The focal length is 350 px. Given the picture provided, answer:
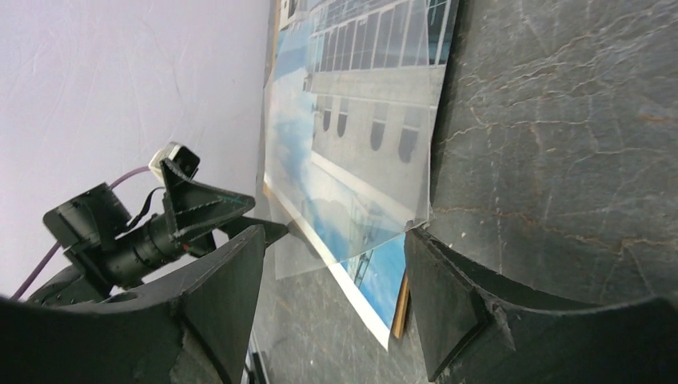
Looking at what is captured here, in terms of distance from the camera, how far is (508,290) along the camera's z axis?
7.8cm

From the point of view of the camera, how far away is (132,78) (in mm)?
599

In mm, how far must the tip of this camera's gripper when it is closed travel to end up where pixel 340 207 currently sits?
124

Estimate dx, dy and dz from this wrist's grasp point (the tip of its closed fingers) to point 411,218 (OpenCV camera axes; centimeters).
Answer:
(4.1, -0.3, 3.6)

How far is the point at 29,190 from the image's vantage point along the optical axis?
58.8 centimetres

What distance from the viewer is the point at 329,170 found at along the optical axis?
11.66 inches

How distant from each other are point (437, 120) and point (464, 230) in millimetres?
57

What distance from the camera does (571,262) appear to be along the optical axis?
0.11 metres

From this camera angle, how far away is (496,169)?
14.1 cm

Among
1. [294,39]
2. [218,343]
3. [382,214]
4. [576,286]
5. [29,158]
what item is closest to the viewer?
[218,343]

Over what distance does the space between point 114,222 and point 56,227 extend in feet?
0.18

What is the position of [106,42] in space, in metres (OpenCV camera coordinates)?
(-0.385, -0.251, 0.572)

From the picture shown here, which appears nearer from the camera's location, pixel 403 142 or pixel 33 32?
pixel 403 142

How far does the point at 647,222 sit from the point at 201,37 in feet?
2.24

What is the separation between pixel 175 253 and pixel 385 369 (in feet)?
0.93

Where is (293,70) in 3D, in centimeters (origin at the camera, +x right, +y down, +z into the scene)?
(-5.1, -14.4, 40.5)

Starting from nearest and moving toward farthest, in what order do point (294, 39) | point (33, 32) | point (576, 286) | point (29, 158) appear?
point (576, 286) → point (294, 39) → point (33, 32) → point (29, 158)

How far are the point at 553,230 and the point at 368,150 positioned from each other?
0.13m

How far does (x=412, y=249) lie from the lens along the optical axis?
0.13m

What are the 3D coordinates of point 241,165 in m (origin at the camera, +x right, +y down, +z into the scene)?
(-0.195, -0.057, 0.705)

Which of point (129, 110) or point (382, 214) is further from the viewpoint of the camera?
point (129, 110)

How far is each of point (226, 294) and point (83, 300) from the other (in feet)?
1.23

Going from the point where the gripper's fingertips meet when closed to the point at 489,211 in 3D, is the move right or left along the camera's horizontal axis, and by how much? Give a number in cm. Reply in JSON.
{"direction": "right", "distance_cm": 6.5}

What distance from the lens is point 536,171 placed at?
12.4 cm

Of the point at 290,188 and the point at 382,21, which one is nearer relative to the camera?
the point at 382,21

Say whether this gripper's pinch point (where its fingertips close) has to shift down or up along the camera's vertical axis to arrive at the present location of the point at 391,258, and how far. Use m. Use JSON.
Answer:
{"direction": "down", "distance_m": 0.022}

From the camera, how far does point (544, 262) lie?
121mm
